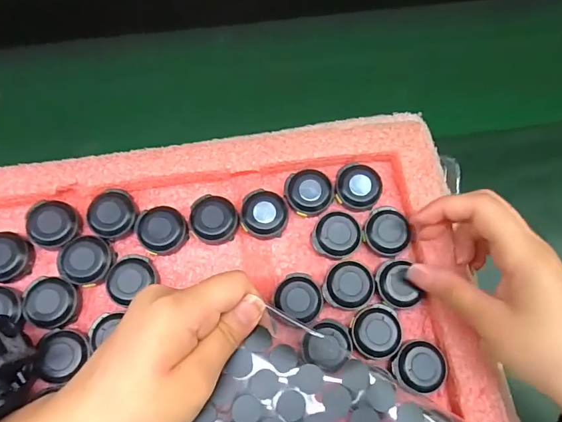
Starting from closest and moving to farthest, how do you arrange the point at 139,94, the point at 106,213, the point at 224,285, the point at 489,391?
the point at 224,285
the point at 489,391
the point at 106,213
the point at 139,94

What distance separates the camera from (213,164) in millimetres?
268

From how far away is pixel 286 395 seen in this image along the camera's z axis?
20.4cm

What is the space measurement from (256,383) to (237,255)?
8.3 centimetres

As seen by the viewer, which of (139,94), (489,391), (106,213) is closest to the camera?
(489,391)

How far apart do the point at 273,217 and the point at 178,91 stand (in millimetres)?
248

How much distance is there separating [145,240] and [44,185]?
7.2 cm

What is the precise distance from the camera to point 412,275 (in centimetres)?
24.2

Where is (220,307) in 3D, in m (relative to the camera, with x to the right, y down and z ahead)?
(-0.028, 0.044, 0.193)

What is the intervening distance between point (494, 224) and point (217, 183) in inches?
6.49

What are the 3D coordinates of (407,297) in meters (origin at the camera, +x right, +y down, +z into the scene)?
(0.075, 0.051, 0.249)

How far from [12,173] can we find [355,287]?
21.8 centimetres

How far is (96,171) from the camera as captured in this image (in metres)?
0.27

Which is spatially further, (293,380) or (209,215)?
(209,215)

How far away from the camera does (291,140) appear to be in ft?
0.90

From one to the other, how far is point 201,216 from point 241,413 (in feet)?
0.37

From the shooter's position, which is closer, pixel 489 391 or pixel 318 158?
pixel 489 391

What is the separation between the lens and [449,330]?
0.789 ft

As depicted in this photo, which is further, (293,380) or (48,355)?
(48,355)

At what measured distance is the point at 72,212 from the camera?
26.0cm

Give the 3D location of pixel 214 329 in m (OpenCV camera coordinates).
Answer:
(-0.031, 0.055, 0.195)

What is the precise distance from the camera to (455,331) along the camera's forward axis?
0.24 metres

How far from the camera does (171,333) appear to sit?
0.18m
